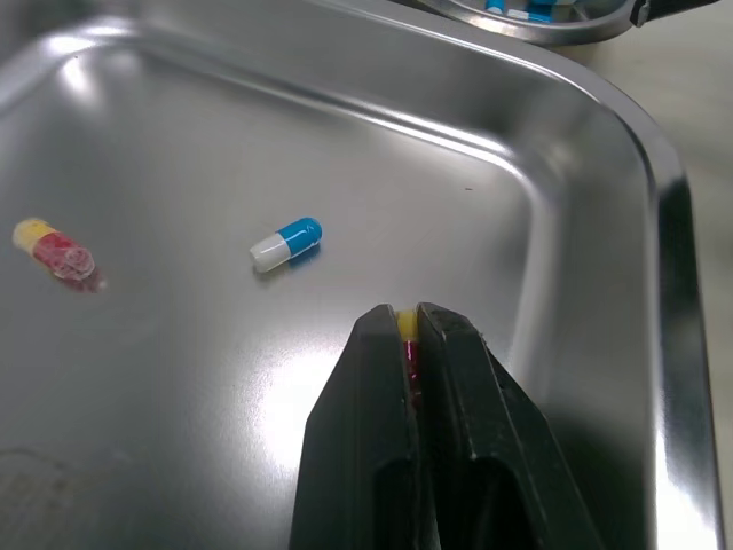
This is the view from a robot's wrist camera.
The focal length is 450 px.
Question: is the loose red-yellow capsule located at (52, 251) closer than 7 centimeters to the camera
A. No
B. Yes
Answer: A

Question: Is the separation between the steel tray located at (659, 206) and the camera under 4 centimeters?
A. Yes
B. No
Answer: B

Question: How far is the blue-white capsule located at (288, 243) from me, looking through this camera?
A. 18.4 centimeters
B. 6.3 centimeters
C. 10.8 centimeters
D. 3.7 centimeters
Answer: C

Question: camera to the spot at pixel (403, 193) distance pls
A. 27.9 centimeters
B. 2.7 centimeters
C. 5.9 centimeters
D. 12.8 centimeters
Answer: D

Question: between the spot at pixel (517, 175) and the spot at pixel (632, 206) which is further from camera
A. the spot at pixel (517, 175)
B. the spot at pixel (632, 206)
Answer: A

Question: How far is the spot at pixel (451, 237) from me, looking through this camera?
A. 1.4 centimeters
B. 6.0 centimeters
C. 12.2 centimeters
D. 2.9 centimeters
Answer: C

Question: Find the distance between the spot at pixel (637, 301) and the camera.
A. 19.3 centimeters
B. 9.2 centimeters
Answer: B

